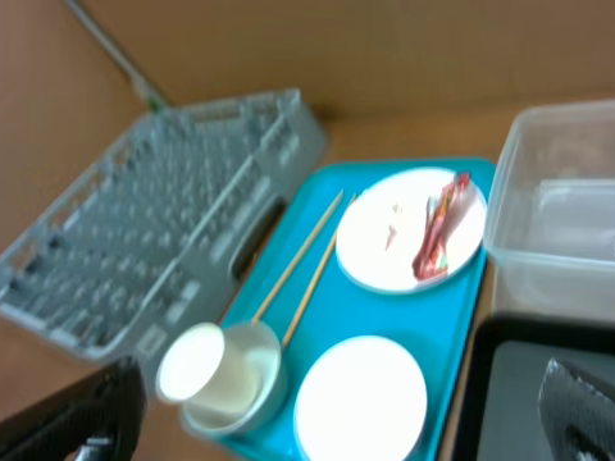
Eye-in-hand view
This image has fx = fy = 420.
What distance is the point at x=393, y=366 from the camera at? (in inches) ~15.2 inches
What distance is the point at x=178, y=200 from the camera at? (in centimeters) ~78.2 centimeters
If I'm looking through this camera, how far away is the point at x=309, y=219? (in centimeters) ~62.6 centimeters
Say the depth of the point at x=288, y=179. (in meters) ~0.675 meters
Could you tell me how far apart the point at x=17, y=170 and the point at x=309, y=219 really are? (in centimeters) ~65.6 centimeters
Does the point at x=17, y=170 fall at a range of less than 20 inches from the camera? no
